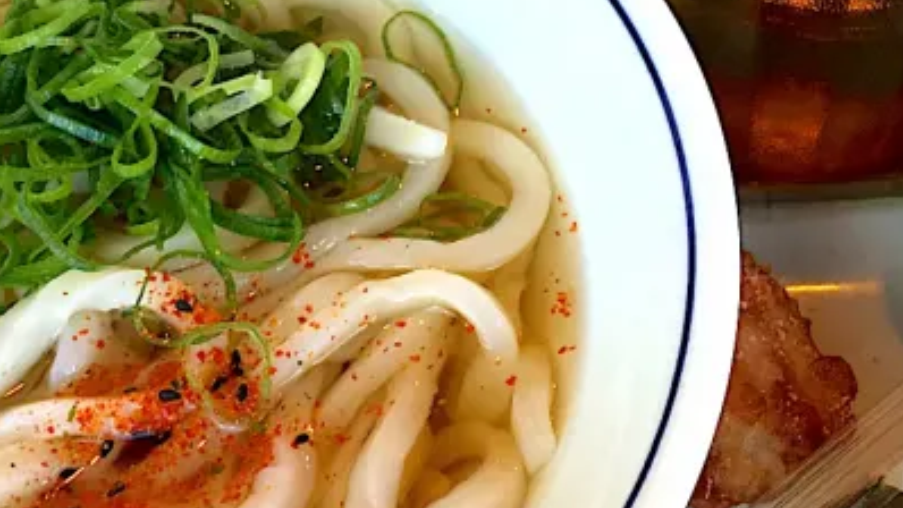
> For this image, is point (x=343, y=241) less than 0.2 metres away from the camera?
No
> Camera distance of the fried chicken piece seen at (x=772, y=398) (m)?
Close to 0.323 metres.
> More than 0.2 metres between the camera and point (x=55, y=291)?
Yes
> From where this photo was taken, how far away is point (x=341, y=209) (m)?
Maybe 0.337 metres.
> Range to point (x=3, y=391) (m)?
Looks like 0.322 metres.
> how far is it point (x=343, y=241) to point (x=341, y=209)
Answer in m.
My estimate is 0.006 metres.
